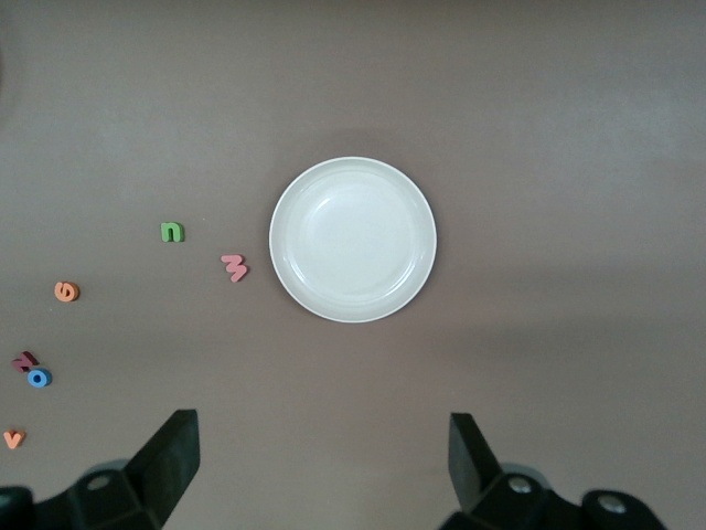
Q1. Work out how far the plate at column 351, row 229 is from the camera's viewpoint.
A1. It's 52.4 cm away.

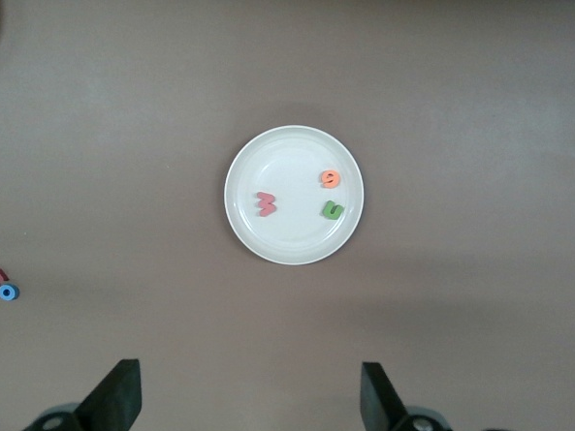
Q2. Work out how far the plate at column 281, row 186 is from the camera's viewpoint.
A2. It's 55.0 cm away.

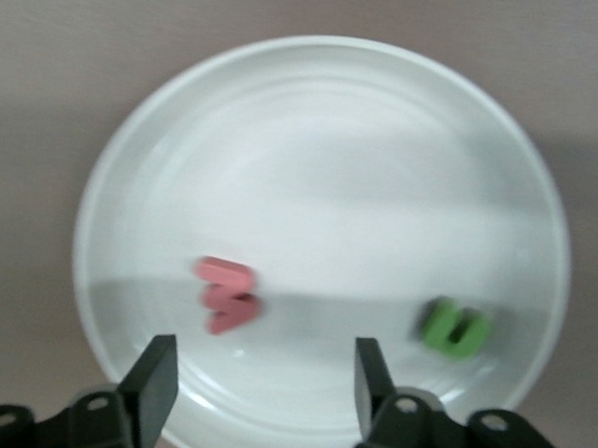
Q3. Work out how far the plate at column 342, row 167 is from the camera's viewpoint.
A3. It's 19.8 cm away.

